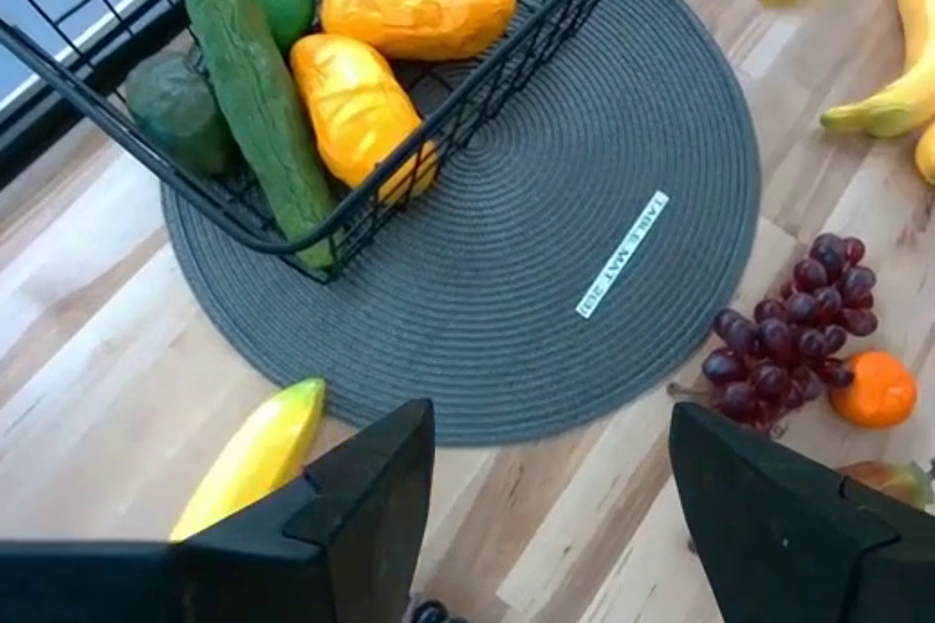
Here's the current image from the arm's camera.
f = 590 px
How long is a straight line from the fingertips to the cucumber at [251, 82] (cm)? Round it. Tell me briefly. The fingertips are 28 centimetres from the cucumber at [251, 82].
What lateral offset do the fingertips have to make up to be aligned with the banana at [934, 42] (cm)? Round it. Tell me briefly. Maybe 26 centimetres right.
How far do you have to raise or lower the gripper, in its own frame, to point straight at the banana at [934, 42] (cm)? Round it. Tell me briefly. It's 10 centimetres up in the gripper's frame.
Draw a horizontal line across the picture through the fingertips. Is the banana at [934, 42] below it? No.
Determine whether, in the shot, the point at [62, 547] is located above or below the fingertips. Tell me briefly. In the shot, the point at [62, 547] is below the fingertips.
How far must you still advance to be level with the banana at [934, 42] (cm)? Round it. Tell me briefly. 32 centimetres forward.
